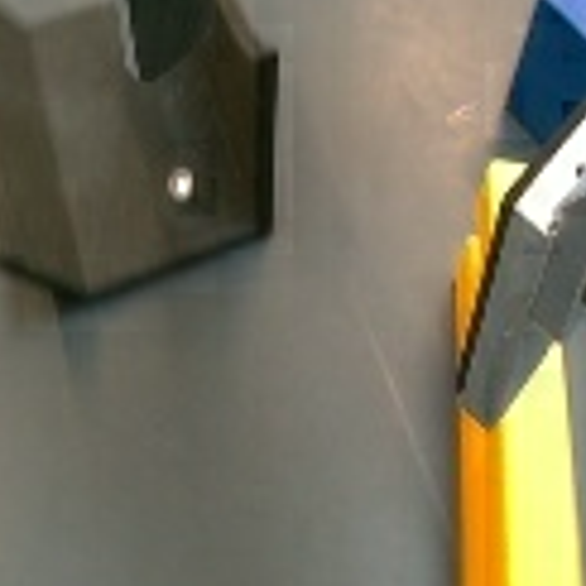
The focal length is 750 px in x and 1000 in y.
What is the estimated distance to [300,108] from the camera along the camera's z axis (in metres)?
0.34

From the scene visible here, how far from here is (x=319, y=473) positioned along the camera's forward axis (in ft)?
0.88

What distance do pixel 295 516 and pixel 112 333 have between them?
3.49 inches

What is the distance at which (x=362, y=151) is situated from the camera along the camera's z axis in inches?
13.13

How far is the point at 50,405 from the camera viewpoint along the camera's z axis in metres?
0.27

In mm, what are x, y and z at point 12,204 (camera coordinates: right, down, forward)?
(-103, -24, 274)

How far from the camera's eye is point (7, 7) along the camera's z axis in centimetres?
36.2

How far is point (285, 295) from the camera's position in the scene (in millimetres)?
299

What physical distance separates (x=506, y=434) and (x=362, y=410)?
69 mm

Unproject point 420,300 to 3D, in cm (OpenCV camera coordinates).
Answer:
(5.1, 0.2, 30.2)

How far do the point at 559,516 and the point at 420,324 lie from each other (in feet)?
0.32

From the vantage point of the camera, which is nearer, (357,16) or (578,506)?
(578,506)

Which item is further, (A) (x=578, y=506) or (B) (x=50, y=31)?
(B) (x=50, y=31)

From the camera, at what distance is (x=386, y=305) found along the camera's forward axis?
29.9 centimetres

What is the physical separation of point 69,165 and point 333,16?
0.462 feet

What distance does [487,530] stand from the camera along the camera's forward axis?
0.23 m

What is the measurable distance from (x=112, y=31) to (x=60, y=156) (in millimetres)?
59

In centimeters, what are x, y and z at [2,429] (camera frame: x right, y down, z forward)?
(-10.5, 3.7, 26.8)

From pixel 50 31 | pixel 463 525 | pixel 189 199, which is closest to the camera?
pixel 463 525

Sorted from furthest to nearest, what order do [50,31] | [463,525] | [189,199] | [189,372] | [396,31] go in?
1. [396,31]
2. [50,31]
3. [189,199]
4. [189,372]
5. [463,525]

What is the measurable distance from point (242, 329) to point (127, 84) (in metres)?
0.10

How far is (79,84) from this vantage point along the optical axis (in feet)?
1.09
